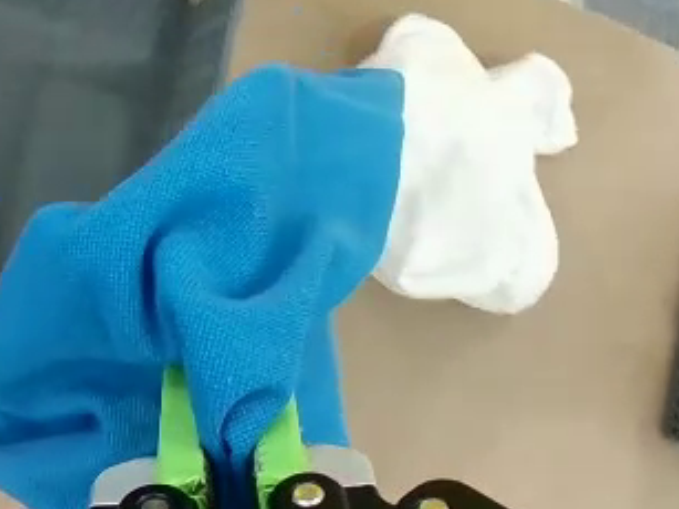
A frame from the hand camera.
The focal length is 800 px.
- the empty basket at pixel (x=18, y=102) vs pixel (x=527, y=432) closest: empty basket at pixel (x=18, y=102)
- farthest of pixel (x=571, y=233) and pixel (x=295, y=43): pixel (x=571, y=233)
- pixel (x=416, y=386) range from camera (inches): 27.3
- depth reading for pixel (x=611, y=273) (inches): 30.9
